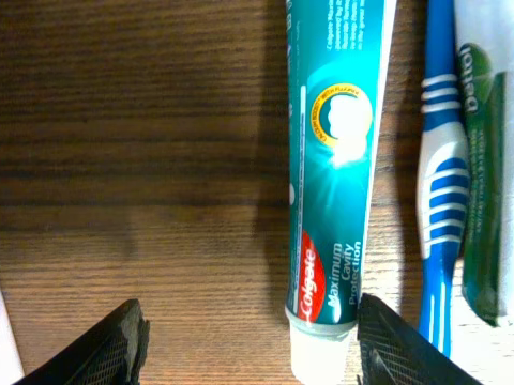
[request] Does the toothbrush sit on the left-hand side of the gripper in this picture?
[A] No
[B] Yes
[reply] A
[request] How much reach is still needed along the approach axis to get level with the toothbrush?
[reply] 1.3 centimetres.
